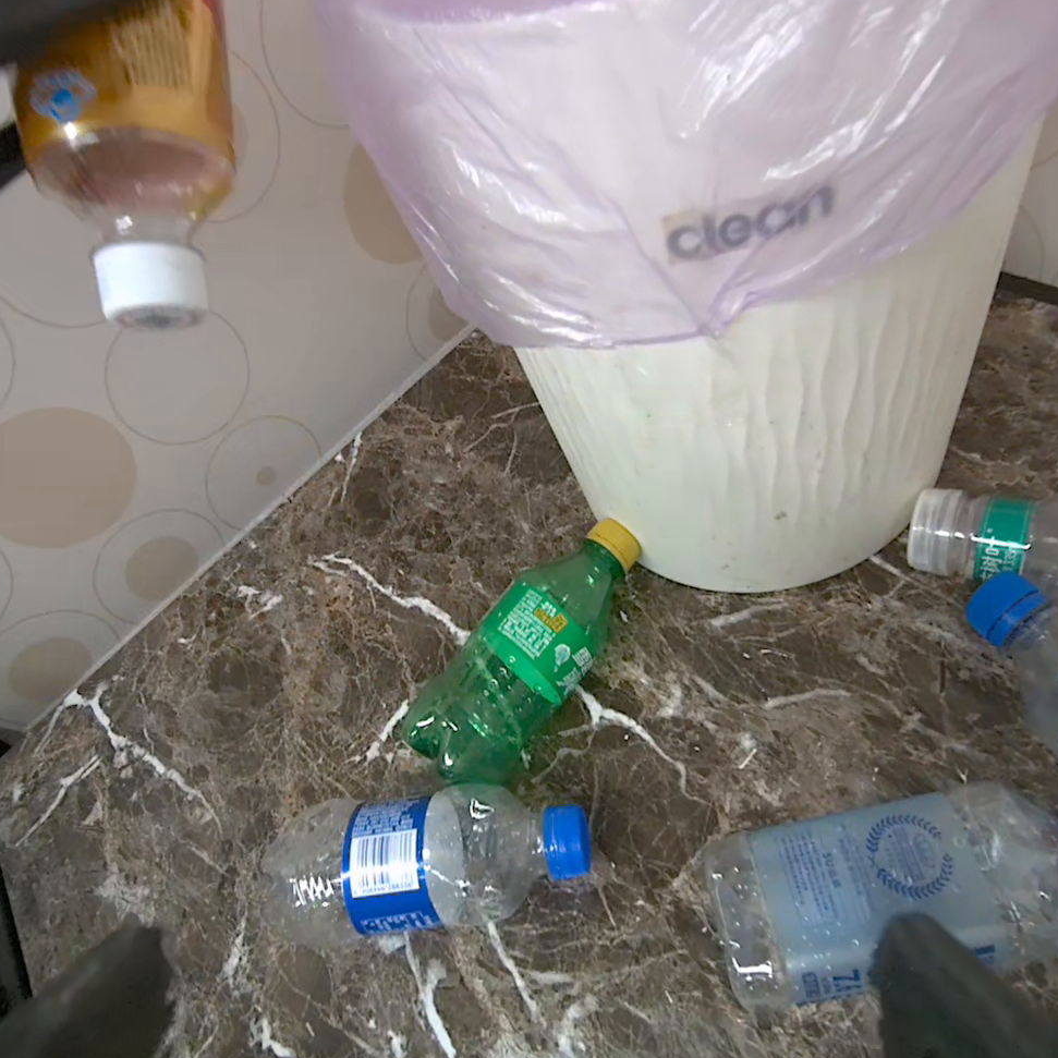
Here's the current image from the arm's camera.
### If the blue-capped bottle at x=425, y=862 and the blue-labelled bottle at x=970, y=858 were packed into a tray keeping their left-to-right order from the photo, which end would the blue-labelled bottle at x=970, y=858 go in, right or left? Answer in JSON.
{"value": "right"}

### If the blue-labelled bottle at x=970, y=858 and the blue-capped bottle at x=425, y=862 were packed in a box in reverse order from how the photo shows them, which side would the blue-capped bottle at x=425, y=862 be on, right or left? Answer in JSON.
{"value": "right"}

